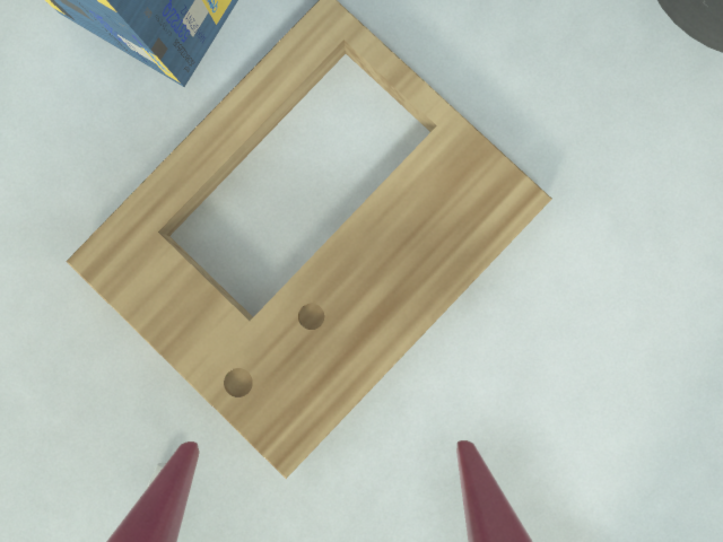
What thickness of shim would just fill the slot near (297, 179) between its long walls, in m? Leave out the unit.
0.040

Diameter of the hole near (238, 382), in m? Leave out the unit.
0.009

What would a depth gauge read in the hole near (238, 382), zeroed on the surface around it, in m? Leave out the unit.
0.003

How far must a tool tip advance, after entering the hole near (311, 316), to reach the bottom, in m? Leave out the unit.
0.003

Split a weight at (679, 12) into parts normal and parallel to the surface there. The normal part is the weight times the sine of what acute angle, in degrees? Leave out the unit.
0

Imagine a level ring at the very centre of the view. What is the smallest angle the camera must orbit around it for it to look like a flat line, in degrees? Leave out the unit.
86

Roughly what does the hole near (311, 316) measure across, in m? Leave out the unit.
0.008

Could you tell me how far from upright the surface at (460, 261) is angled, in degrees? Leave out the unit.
90

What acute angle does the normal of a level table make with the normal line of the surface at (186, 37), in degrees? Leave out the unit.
90

